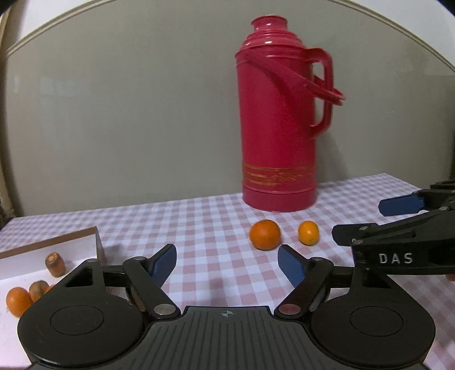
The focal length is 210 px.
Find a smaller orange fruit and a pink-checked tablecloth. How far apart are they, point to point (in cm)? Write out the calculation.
Smaller orange fruit: at (308, 232), depth ≈ 26.1 cm
Pink-checked tablecloth: at (199, 228), depth ≈ 34.0 cm
Difference in the image plane ≈ 15.2 cm
Depth difference = 34.0 − 26.1 = 7.9 cm
Straight-line distance = √(difference in the image plane² + depth difference²) = √(15.2² + 7.9²) = 17.1 cm
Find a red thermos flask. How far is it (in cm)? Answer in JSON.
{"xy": [277, 119], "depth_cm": 32.1}
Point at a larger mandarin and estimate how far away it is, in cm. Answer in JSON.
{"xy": [265, 235], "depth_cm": 26.0}
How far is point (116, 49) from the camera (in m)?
0.358
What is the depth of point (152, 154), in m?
0.457
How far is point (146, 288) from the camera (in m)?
0.073
